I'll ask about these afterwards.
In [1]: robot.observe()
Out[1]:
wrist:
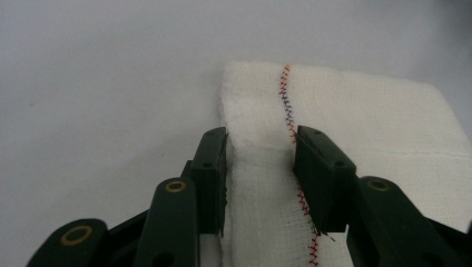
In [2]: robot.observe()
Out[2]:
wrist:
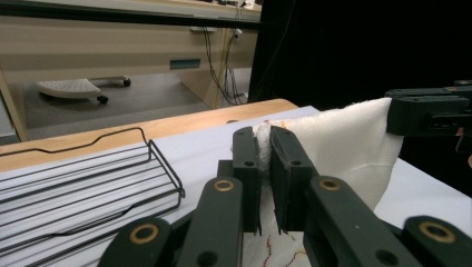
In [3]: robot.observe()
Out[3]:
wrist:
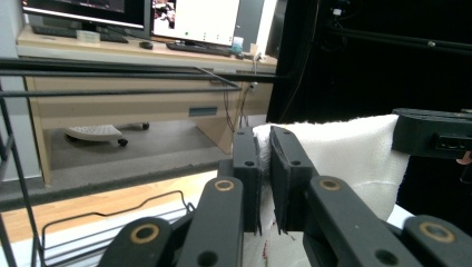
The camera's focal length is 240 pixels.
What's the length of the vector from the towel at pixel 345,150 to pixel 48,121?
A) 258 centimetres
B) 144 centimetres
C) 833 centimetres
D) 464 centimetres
B) 144 centimetres

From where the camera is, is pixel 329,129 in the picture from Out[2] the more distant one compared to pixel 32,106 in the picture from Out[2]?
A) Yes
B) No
B) No

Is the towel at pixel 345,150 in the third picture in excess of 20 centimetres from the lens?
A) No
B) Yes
A) No

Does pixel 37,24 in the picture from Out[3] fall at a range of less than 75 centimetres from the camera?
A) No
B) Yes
A) No

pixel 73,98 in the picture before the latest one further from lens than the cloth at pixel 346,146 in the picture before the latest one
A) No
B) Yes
B) Yes

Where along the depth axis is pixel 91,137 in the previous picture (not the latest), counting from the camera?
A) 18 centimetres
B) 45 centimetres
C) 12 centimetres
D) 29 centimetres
B) 45 centimetres

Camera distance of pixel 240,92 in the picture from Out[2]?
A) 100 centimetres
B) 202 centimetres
B) 202 centimetres

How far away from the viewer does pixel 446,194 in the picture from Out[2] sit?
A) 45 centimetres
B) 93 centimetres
A) 45 centimetres

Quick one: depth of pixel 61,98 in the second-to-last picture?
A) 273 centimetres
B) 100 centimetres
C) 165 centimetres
C) 165 centimetres

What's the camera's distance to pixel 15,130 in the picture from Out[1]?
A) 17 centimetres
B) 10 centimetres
B) 10 centimetres

